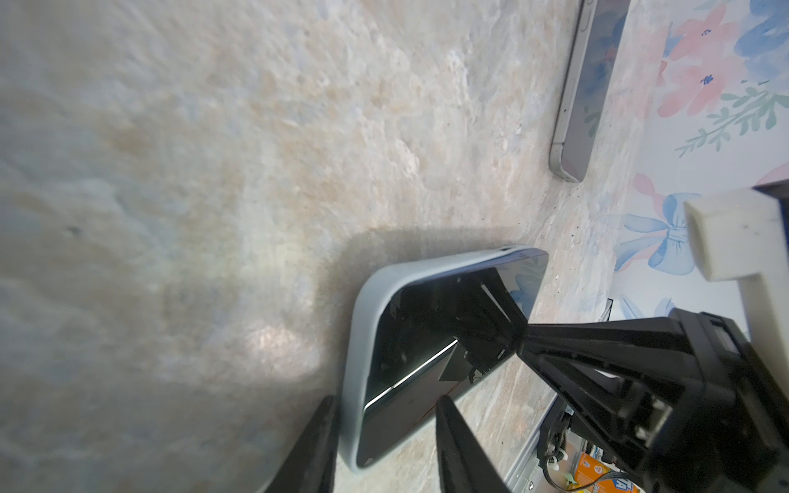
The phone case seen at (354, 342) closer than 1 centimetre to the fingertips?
no
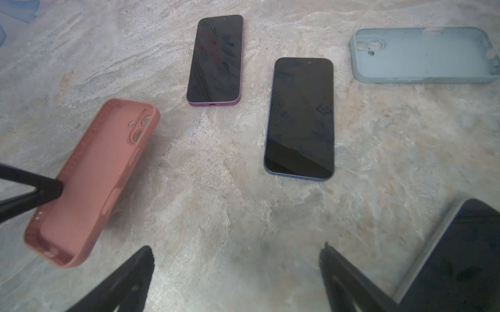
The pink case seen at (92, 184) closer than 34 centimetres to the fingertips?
yes
